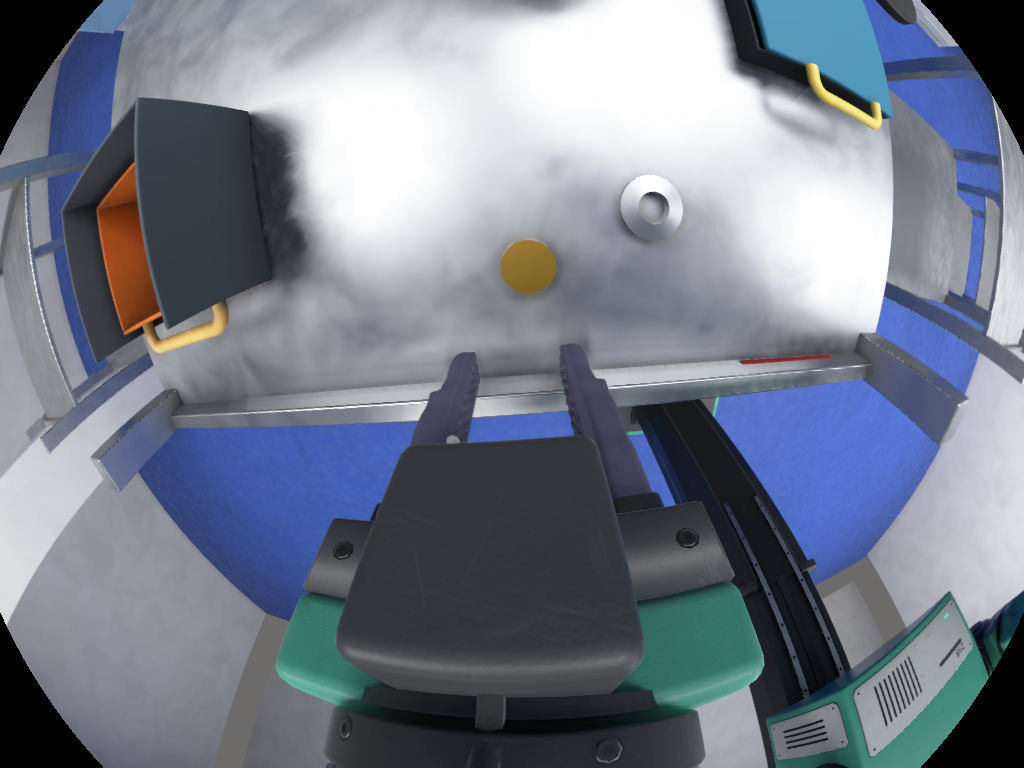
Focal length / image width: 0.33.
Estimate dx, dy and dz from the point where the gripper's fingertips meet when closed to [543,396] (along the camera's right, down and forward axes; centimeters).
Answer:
(1.4, 1.7, 1.7)

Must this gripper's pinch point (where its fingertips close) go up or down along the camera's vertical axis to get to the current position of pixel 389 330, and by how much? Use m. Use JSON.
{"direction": "up", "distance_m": 0.022}

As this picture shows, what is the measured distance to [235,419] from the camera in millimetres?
202

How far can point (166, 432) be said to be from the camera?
0.656ft

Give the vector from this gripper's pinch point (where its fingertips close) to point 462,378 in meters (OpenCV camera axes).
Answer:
(-0.024, 0.008, -0.027)

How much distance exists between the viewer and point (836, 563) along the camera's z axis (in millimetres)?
2328

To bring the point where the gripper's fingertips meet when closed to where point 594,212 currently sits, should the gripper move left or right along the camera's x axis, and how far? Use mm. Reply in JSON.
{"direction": "right", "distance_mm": 40}

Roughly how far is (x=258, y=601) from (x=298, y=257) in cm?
499.8

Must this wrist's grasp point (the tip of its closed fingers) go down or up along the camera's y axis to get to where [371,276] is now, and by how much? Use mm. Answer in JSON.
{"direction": "up", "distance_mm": 51}

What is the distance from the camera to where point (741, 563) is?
0.41 m

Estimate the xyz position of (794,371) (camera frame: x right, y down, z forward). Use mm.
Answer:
(192, -8, 173)

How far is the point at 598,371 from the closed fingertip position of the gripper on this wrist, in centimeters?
5.7

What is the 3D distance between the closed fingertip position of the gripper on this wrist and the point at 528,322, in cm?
3.2

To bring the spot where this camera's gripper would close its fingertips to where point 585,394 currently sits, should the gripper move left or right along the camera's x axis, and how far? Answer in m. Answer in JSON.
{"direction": "right", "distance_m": 0.023}

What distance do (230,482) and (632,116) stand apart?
98.96 inches

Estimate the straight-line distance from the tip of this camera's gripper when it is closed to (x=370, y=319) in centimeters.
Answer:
9.5

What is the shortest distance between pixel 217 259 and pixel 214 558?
4.34m

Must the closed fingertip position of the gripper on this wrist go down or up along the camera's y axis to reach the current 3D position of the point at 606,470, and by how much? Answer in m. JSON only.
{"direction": "down", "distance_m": 0.033}

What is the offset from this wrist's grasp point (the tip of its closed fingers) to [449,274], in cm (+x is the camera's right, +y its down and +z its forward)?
(-3.8, -4.9, 0.7)

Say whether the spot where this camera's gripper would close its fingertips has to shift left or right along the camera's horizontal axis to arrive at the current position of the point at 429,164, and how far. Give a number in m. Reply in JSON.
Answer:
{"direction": "left", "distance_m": 0.046}
